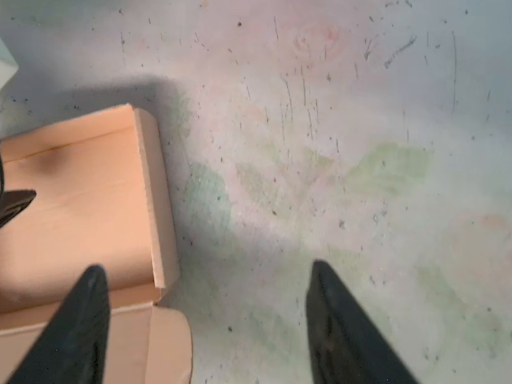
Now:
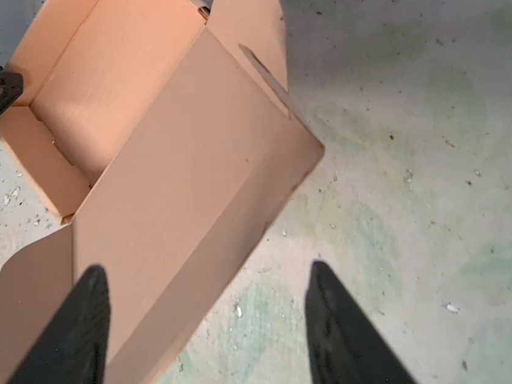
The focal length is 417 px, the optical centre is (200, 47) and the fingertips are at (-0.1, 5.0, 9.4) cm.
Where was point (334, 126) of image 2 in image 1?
[265, 330]
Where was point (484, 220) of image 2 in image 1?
out of view
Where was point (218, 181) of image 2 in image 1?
out of view
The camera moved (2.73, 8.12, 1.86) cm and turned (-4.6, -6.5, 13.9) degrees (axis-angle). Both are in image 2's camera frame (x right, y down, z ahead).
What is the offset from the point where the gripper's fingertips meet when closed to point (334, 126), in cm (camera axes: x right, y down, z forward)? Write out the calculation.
Match in image 1: (265, 330)
Lens distortion: small, but non-square pixels can throw off triangulation
Estimated depth ≈ 23.7 cm
Right of the camera ≈ 7.6 cm
Down from the camera ≈ 4.2 cm
Offset = (right, down, depth) − fingertips = (7.6, 4.2, 23.7) − (-0.1, 5.0, 9.4) = (7.7, -0.8, 14.3) cm
Would the fingertips close on that exact spot? no
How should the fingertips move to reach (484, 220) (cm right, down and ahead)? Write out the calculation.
Match in image 1: out of view, so can't triangulate
Estimated depth ≈ 20.2 cm
Right of the camera ≈ 13.7 cm
Down from the camera ≈ 7.8 cm
Offset = (right, down, depth) − fingertips = (13.7, 7.8, 20.2) − (-0.1, 5.0, 9.4) = (13.8, 2.8, 10.8) cm
Would the fingertips close on that exact spot? no
